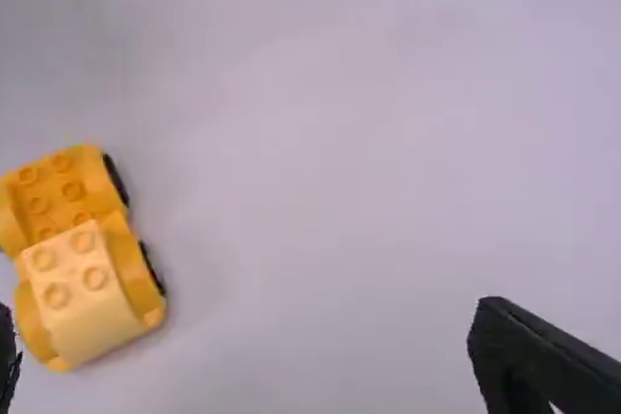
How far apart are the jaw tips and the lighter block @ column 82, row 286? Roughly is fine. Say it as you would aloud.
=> eleven centimetres
